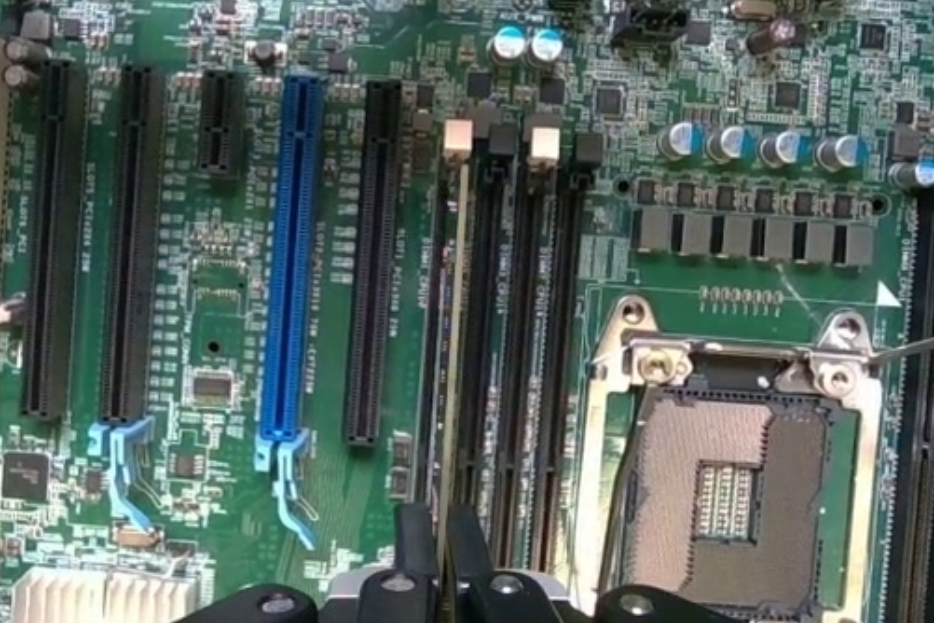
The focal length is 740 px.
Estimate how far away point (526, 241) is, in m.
0.190
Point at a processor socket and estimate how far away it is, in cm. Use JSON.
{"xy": [726, 485], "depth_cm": 19.1}
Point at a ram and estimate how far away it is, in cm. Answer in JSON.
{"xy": [453, 338], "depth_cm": 18.7}
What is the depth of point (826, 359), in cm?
18.7
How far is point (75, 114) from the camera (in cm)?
18.7
